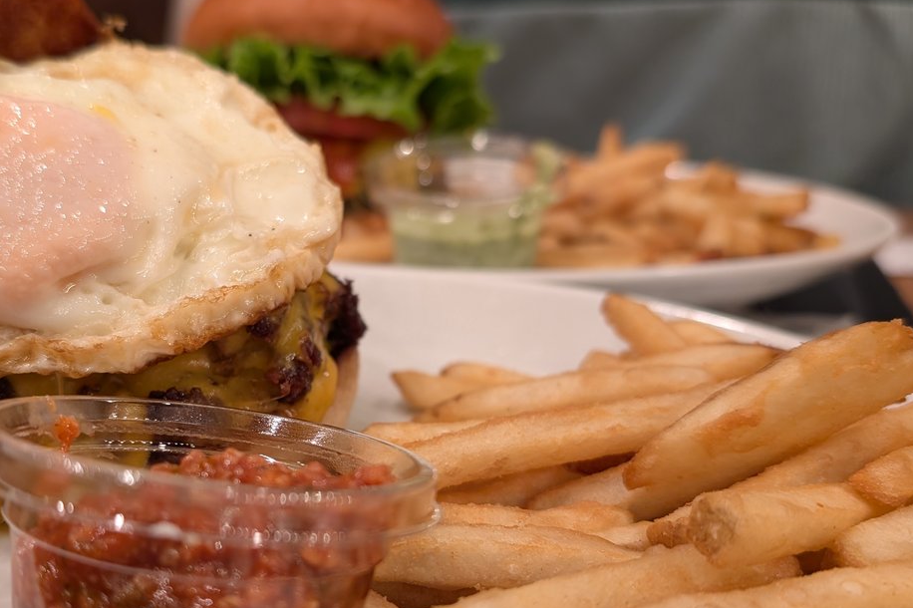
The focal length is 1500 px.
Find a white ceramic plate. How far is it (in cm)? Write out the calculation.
Location: (719, 272)
Endpoints: (333, 268), (894, 234)
Apparent size = sqrt((894 - 333)**2 + (268 - 234)**2) = 562 px
Real size ~ 17.6 cm
Depth = focal length * real size / apparent size = 1500 * 17.6 / 562 = 47.0 cm
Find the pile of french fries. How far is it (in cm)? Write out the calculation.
Location: (636, 211)
Endpoints: (344, 224), (807, 206)
Apparent size = sqrt((807 - 344)**2 + (224 - 206)**2) = 463 px
Real size ~ 16.8 cm
Depth = focal length * real size / apparent size = 1500 * 16.8 / 463 = 54.4 cm
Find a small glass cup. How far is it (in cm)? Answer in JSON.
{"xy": [184, 560], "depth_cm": 22.4}
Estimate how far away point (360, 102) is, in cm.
64.7
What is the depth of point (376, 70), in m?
0.683
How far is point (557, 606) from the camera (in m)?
0.231
